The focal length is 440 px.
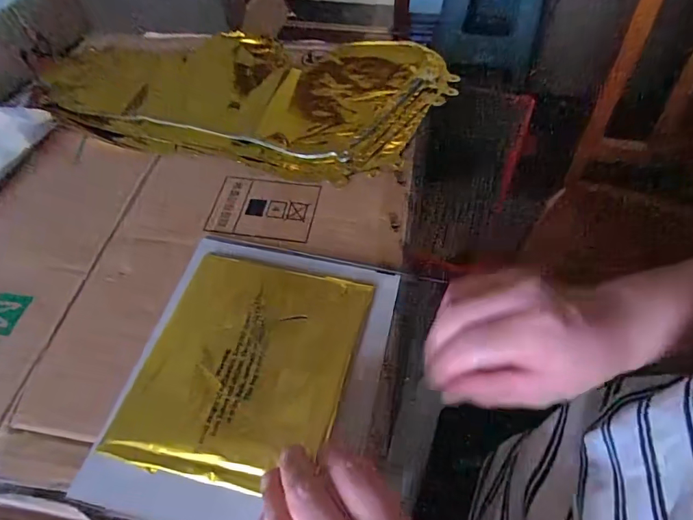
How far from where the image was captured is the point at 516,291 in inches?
9.48

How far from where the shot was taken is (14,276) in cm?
35.1

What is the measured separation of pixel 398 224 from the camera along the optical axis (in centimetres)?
37.2

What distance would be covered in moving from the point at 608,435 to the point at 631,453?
2.4 centimetres

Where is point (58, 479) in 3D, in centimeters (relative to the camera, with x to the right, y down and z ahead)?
(-17.4, 13.3, 26.4)

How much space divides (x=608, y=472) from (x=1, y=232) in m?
0.488

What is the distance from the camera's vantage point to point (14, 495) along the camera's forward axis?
0.261 metres

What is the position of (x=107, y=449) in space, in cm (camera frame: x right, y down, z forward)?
(-14.7, 11.7, 26.9)

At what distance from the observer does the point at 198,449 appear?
0.870 ft

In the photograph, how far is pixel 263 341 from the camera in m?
0.302

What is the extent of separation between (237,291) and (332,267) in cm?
7.4

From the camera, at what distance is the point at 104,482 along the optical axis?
0.260 metres

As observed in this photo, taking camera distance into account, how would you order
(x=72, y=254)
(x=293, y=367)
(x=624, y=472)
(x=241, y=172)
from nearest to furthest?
(x=624, y=472), (x=293, y=367), (x=72, y=254), (x=241, y=172)

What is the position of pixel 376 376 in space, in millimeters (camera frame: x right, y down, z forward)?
(20, 79, 296)

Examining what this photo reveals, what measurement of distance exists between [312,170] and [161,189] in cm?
13.7

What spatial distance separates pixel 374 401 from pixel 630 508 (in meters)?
0.145

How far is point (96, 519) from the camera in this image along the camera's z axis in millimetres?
251

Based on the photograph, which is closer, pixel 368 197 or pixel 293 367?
pixel 293 367

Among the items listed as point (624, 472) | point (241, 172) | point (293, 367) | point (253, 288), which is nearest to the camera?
point (624, 472)

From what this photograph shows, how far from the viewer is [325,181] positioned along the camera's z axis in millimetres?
402

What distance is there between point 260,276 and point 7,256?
0.220 m

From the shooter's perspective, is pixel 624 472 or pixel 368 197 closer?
pixel 624 472
